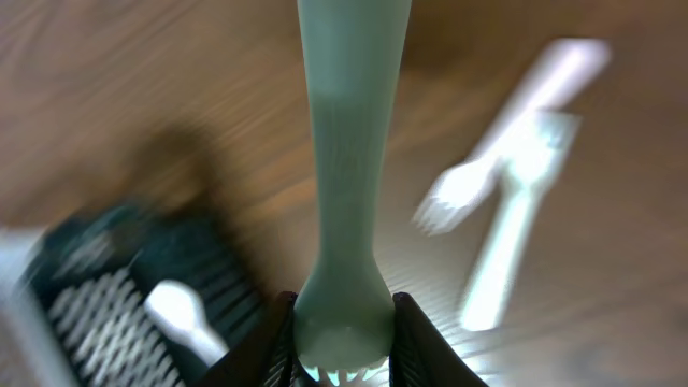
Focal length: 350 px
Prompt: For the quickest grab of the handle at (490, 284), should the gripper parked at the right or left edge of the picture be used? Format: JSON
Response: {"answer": "right"}

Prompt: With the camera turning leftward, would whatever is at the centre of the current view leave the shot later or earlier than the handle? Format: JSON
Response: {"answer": "later"}

